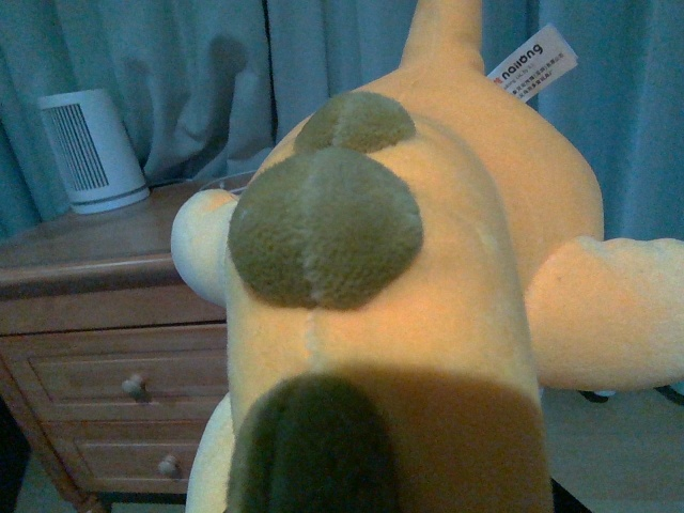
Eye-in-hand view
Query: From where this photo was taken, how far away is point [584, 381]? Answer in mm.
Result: 111 mm.
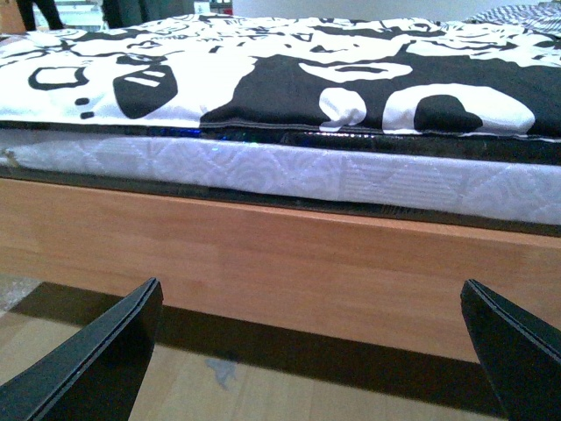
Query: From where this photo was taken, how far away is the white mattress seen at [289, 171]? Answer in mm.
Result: 328 mm.
